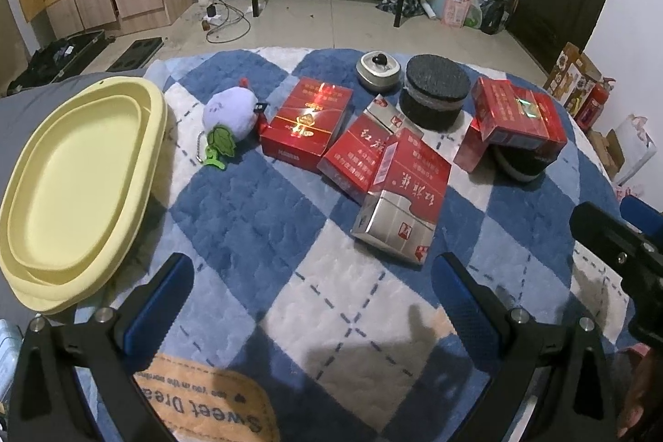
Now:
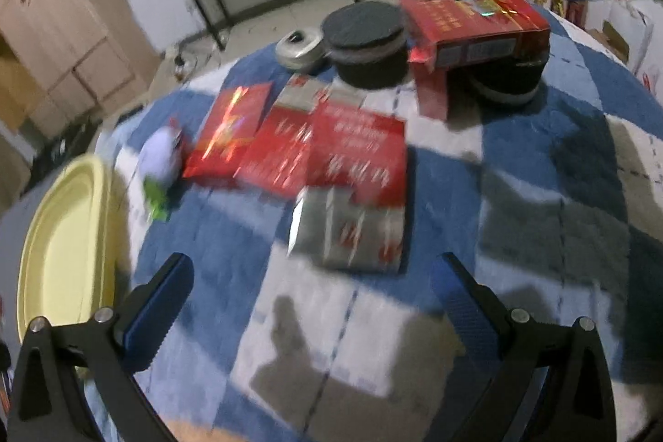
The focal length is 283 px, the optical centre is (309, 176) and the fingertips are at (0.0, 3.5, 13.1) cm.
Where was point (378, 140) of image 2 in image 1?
[433, 172]
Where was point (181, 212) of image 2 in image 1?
[240, 167]
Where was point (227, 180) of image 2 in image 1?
[299, 157]
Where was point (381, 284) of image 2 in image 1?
[403, 274]
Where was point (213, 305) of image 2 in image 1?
[257, 258]
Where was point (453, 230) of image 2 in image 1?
[456, 251]
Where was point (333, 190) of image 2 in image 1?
[400, 198]
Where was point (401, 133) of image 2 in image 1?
[446, 173]
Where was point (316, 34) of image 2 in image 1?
[396, 65]
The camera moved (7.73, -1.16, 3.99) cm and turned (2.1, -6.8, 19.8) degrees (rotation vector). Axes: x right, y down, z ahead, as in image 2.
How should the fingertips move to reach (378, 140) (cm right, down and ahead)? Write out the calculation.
Same point in image 1: (433, 172)
Lens distortion: too large to triangulate
Estimated depth ~ 15.8 cm
Right of the camera = (x - centre x) * depth / focal length = (378 - 309) * 15.8 / 283 = 3.9 cm
Down from the camera = (y - centre y) * depth / focal length = (140 - 176) * 15.8 / 283 = -2.0 cm
From the fingertips = (right, down, depth) - fingertips = (3.9, -2.0, 15.8) - (0.0, 3.5, 13.1) = (3.9, -5.5, 2.7) cm
Between the fingers? no
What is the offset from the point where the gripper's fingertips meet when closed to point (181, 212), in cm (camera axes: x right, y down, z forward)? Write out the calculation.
Same point in image 1: (240, 167)
Lens distortion: too large to triangulate
Estimated depth ~ 22.2 cm
Right of the camera ~ -10.9 cm
Down from the camera ~ 3.1 cm
From the fingertips = (right, down, depth) - fingertips = (-10.9, 3.1, 22.2) - (0.0, 3.5, 13.1) = (-10.9, -0.4, 9.1) cm
Between the fingers? no
